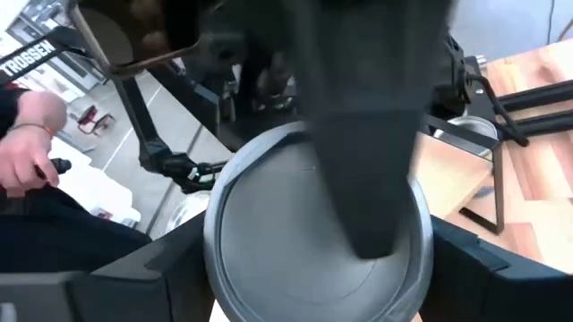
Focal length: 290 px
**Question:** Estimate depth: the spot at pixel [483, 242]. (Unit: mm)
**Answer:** The spot at pixel [483, 242] sits about 73mm away.

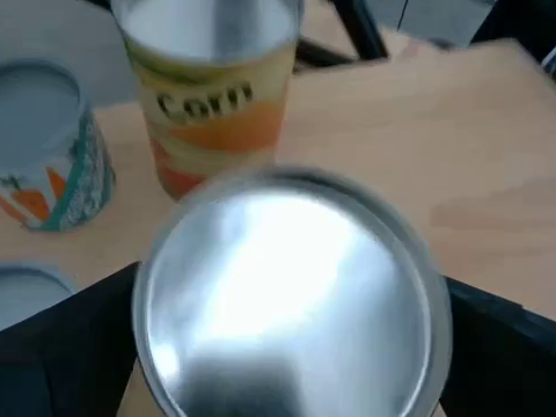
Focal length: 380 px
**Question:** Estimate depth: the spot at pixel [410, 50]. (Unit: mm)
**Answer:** The spot at pixel [410, 50] sits about 510mm away.

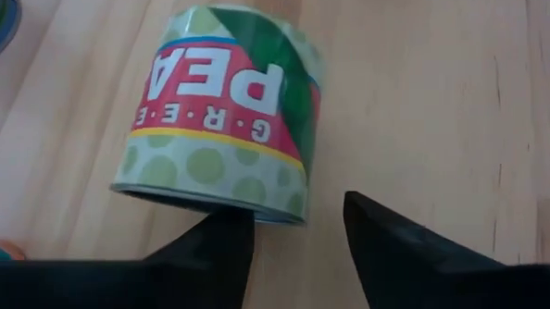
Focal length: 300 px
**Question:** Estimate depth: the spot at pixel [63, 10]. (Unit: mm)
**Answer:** The spot at pixel [63, 10] sits about 174mm away.

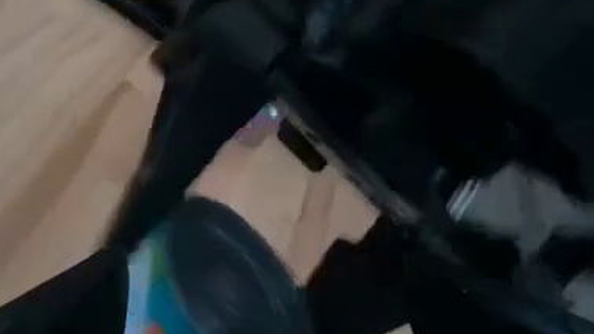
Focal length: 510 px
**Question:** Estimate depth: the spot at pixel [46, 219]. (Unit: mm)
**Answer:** The spot at pixel [46, 219] sits about 434mm away.

